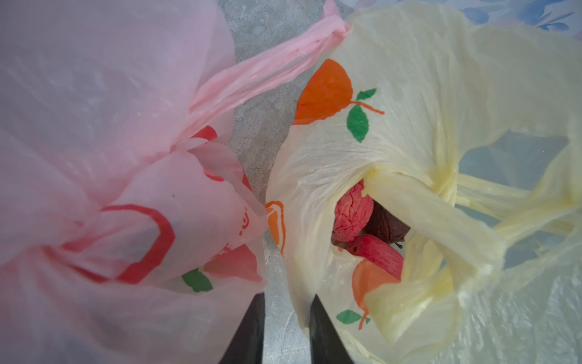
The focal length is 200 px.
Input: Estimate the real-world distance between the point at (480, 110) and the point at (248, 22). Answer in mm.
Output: 300
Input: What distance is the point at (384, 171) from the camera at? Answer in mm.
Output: 115
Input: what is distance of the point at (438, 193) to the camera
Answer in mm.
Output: 116
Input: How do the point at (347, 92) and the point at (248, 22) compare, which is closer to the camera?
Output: point at (347, 92)
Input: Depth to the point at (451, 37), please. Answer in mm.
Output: 112
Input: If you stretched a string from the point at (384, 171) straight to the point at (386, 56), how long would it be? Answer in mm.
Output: 60
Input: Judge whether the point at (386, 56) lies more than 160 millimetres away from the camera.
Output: no
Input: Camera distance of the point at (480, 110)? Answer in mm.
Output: 112
